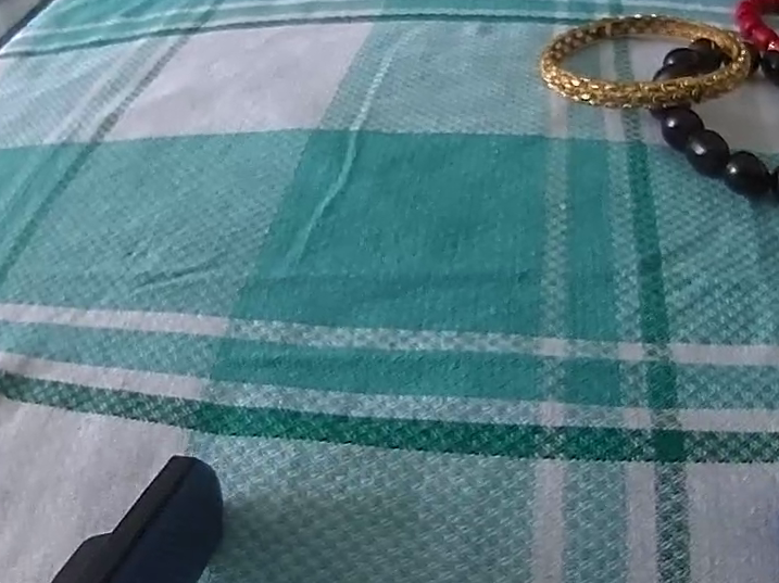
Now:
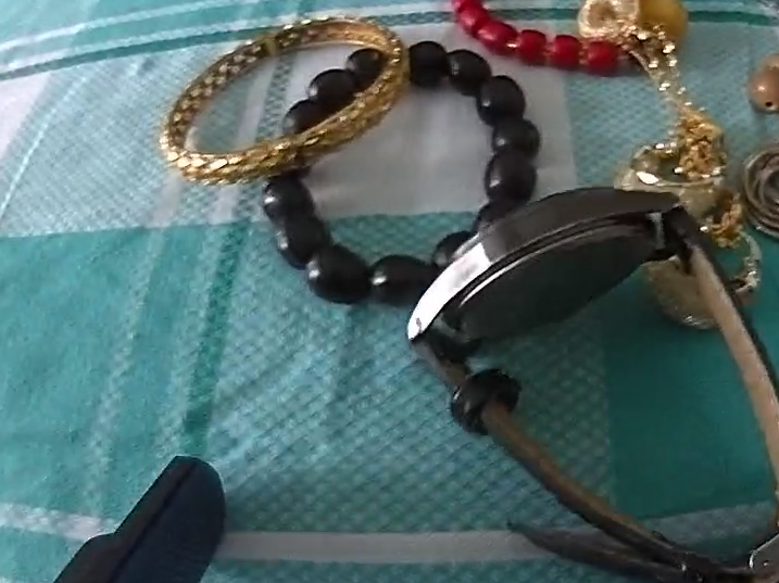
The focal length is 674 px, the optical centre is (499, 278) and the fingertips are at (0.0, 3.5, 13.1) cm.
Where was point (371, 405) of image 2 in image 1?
out of view
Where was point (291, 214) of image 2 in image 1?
[696, 134]
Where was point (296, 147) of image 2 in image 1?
[698, 85]
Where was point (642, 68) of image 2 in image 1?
out of view
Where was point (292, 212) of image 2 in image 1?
[697, 132]
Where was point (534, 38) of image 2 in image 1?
out of view
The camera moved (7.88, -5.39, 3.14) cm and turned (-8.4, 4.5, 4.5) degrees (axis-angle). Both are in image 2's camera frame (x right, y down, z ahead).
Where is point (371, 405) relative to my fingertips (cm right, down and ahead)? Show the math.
Same point in image 1: out of view, so can't triangulate
Depth ~ 12.1 cm
Right of the camera ~ -2.4 cm
Down from the camera ~ 2.4 cm
Offset = (right, down, depth) - fingertips = (-2.4, 2.4, 12.1) - (0.0, 3.5, 13.1) = (-2.4, -1.1, -1.0) cm
Between the fingers? maybe
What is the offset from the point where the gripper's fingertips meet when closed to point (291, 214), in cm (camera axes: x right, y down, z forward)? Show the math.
Same point in image 1: (696, 134)
Lens distortion: small
Corrected for the turn = (696, 134) rotated by (8.4, -4.5, -4.5) degrees = (631, 17)
Disparity in x = 631 - 291 = 340 px
Pixels from centre = 631 - 499 = 132 px
Depth = (focal length * move right - pixels from centre * move ahead) / disparity = (674 * 7.88 - 132 * 3.14) / 340 = (5311.12 - 414.48) / 340 = 4896.64 / 340 = 14.4 cm
Right of the camera ~ -4.6 cm
Down from the camera ~ -1.4 cm
Offset = (right, down, depth) - fingertips = (-4.6, -1.4, 14.4) - (0.0, 3.5, 13.1) = (-4.6, -4.9, 1.3) cm
Between the fingers? no
